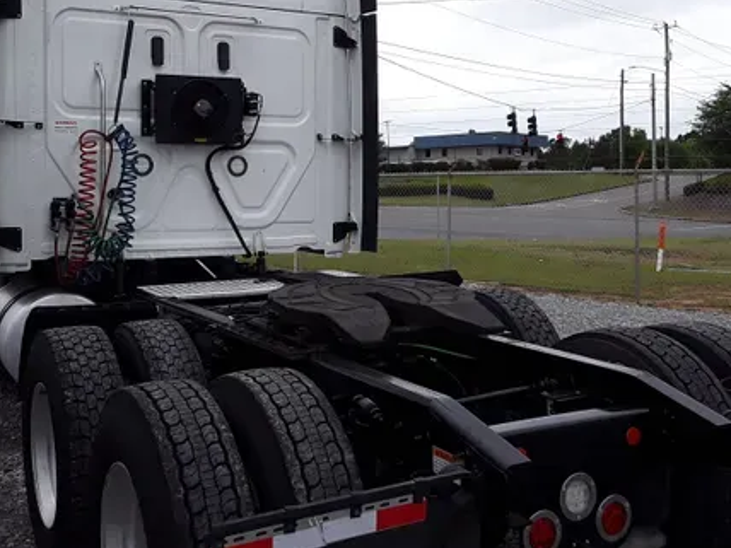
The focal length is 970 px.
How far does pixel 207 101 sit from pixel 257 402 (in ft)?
9.12

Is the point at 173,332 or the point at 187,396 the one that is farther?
the point at 173,332

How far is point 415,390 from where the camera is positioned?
10.2ft

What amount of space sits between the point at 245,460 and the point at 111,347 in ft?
4.70

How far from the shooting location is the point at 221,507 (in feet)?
8.90

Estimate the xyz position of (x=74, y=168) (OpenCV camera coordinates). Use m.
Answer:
(-1.59, -0.58, 5.25)

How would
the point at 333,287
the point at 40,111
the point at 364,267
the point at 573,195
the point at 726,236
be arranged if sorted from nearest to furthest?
the point at 333,287 → the point at 40,111 → the point at 364,267 → the point at 726,236 → the point at 573,195

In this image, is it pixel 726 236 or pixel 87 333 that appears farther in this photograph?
pixel 726 236

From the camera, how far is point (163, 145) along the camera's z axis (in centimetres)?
546

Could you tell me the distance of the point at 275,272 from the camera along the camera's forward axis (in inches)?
244

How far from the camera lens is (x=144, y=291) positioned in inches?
207

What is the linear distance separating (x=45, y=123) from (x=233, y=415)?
277 centimetres

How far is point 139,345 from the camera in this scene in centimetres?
414

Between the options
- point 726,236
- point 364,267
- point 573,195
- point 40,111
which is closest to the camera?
point 40,111

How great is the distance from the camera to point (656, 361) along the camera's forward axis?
3.64 metres

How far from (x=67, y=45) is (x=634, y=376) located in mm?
3513

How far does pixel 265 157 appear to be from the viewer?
573 cm

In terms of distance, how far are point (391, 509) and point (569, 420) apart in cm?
77

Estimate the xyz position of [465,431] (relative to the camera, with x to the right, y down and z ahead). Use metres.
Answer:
(0.28, 0.44, 2.78)

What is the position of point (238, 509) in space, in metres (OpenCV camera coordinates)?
(-0.35, 0.65, 2.74)

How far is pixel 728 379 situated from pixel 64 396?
256 cm

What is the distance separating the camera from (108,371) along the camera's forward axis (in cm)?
403
